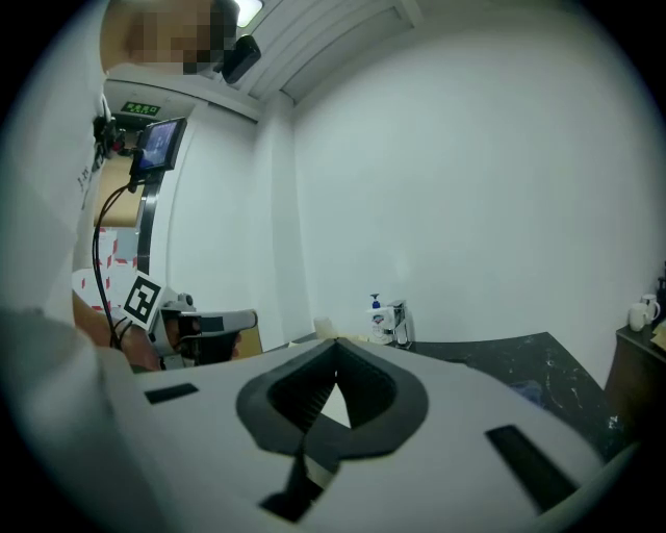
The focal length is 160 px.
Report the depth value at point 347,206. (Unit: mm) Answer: 775 mm
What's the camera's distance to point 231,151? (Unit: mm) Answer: 1021 mm
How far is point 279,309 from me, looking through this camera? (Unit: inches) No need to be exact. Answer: 31 in
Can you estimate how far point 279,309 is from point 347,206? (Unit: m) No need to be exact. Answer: 0.64 m
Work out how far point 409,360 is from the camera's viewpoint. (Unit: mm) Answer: 64 mm
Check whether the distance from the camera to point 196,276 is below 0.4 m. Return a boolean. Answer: false
